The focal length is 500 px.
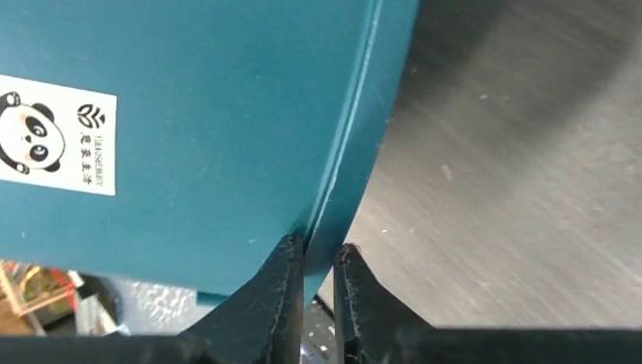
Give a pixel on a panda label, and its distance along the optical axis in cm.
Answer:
(36,139), 13.4 cm

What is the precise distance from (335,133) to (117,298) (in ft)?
2.64

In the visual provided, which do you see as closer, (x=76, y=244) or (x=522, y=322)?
(x=76, y=244)

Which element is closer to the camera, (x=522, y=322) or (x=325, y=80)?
(x=325, y=80)

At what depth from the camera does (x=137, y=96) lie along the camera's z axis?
0.12 meters

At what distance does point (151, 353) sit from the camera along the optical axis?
0.03 metres

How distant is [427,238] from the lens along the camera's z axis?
1.027ft

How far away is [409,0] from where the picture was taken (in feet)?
0.36

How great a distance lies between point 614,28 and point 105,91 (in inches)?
7.80

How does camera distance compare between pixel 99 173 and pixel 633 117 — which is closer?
pixel 99 173

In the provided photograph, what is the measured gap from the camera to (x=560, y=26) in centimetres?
22.0

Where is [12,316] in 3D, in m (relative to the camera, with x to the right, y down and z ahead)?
(-2.177, 0.946, 3.513)

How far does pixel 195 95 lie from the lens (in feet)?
0.41

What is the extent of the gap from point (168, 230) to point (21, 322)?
13.230ft

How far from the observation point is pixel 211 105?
124mm

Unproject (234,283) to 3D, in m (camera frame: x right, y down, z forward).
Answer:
(-0.025, 0.030, 0.148)

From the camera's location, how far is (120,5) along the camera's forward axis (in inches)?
4.48

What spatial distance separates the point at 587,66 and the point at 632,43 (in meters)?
0.02

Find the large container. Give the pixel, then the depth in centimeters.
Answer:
[134, 23], 11.6 centimeters
